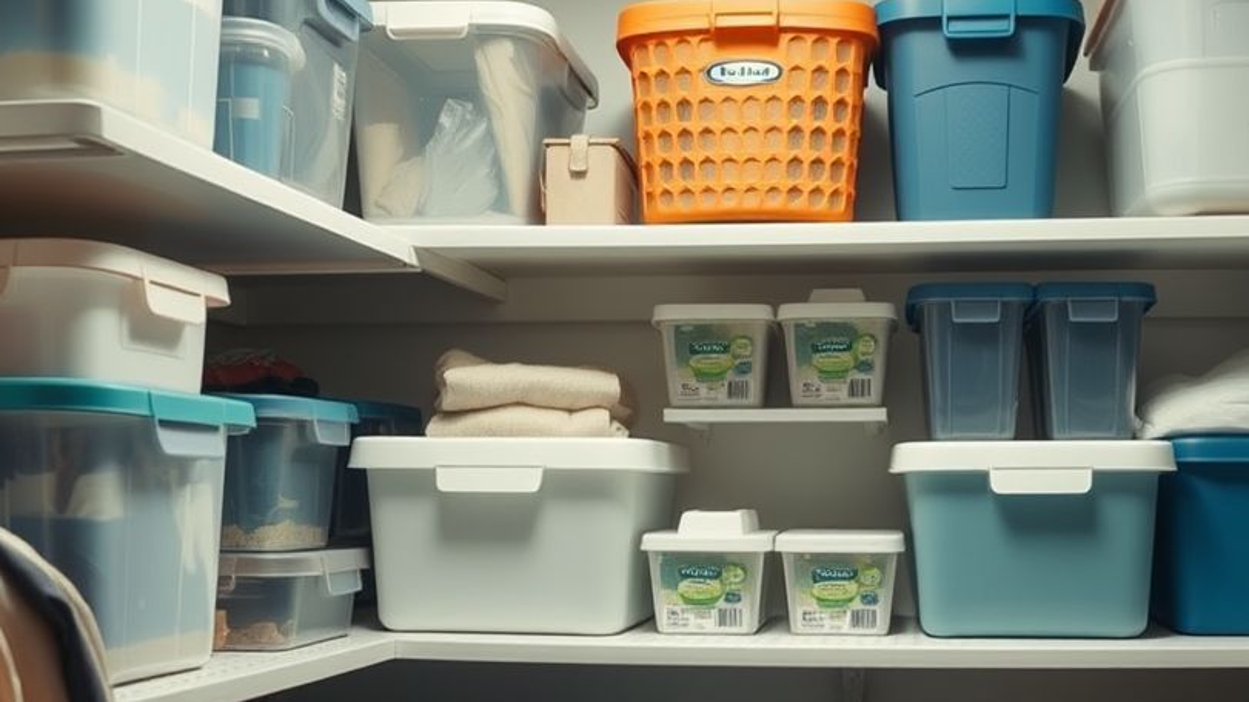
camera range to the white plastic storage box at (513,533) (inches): 85
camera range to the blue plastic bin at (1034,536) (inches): 83
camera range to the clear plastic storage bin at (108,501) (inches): 66
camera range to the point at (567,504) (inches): 85
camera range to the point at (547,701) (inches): 98
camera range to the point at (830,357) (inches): 87
